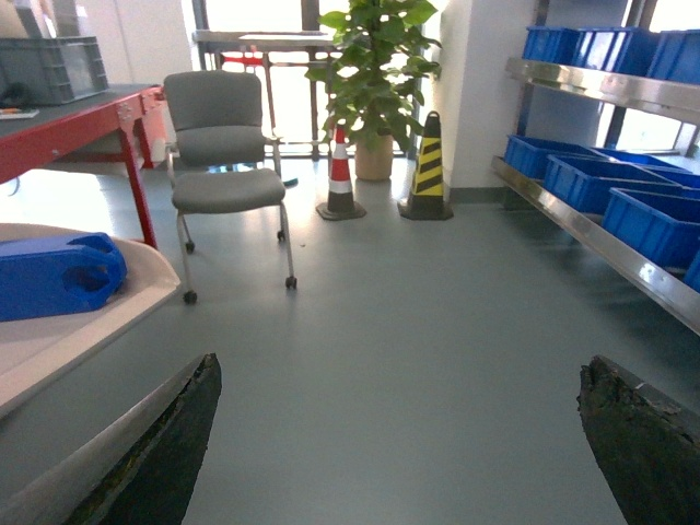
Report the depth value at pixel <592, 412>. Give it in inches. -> 4
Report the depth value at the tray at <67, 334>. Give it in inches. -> 11
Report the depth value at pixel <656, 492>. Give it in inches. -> 3
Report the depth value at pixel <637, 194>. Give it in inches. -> 69
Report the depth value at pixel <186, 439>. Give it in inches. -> 3
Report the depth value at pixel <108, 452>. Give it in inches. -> 3
